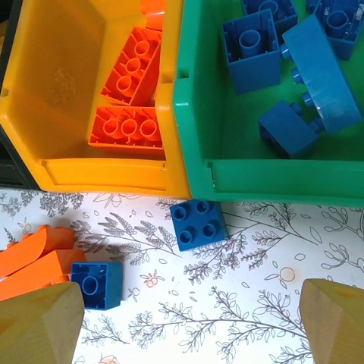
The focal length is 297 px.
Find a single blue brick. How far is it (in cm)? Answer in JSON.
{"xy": [199, 224], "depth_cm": 19.4}
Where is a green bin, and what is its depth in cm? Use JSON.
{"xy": [284, 182], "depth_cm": 16.3}
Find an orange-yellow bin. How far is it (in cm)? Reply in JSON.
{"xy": [57, 84], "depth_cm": 22.4}
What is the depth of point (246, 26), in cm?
18.9
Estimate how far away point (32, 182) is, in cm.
22.3
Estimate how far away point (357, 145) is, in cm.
18.9
